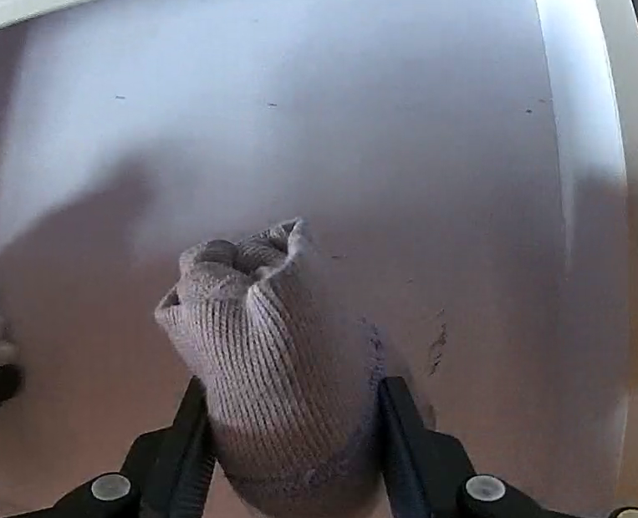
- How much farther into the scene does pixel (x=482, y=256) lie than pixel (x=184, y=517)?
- 5.1 inches
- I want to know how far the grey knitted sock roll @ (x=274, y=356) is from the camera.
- 3.6 inches
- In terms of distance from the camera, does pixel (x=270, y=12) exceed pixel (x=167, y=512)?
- yes
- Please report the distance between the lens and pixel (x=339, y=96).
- 9.0 inches
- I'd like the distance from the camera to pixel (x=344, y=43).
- 9.1 inches
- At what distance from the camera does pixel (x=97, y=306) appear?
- 9.5 inches
